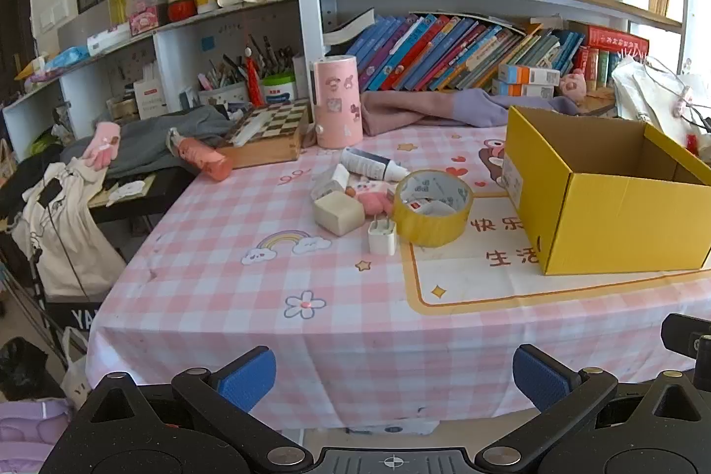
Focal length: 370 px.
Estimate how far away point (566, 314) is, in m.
0.318
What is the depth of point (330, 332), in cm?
31.4
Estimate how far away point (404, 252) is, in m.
0.398
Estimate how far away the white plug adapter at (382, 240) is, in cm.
39.0
